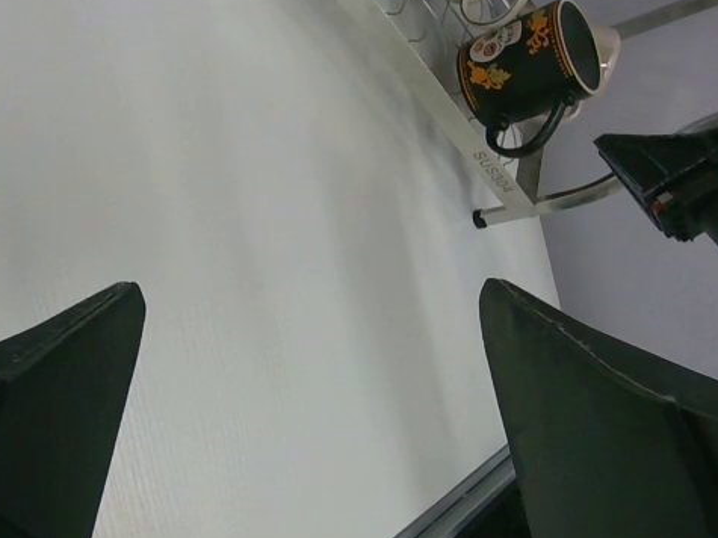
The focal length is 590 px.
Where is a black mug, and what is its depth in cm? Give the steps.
Pixel: (528, 68)
Endpoints: (509, 25), (559, 125)
Apparent size = sqrt((559 - 509)^2 + (125 - 25)^2) = 112 px
Physical size ≈ 11.3 cm
Depth = focal length * physical size / apparent size = 590 * 11.3 / 112 = 59.5 cm
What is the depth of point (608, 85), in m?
0.79
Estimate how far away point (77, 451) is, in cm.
11.0
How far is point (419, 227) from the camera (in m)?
0.61
